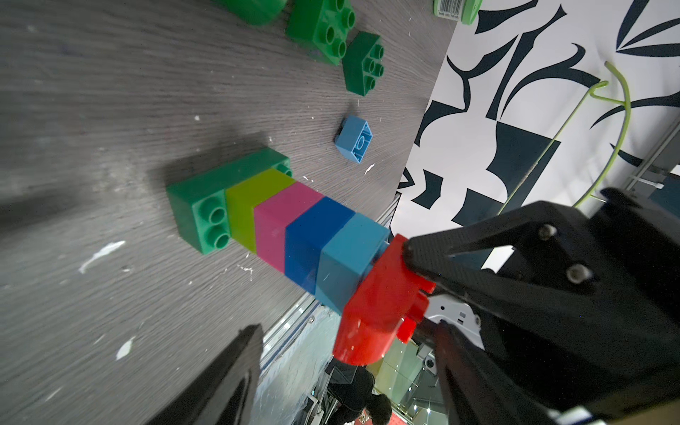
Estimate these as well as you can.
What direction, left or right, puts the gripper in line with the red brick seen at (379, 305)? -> Right
